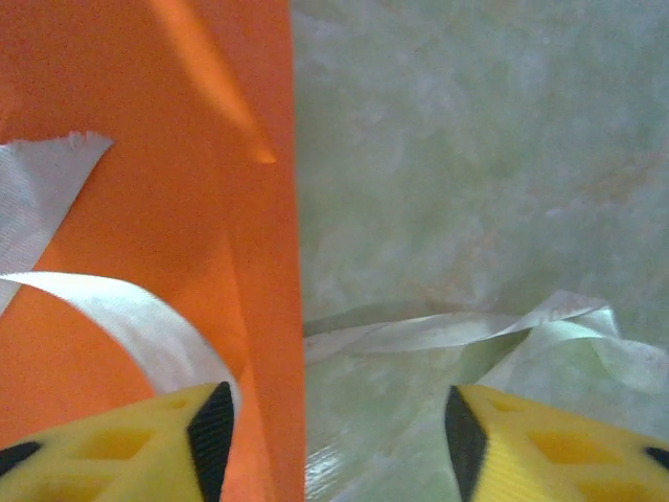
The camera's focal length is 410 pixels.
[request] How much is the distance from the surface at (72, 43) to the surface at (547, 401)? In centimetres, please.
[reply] 30.3 cm
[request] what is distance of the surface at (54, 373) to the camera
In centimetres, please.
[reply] 13.5 cm
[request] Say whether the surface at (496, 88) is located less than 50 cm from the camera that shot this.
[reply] Yes
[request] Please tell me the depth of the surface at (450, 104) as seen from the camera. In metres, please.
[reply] 0.228 m
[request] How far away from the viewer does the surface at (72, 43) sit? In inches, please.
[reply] 5.7 in
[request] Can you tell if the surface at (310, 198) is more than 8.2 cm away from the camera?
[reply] Yes
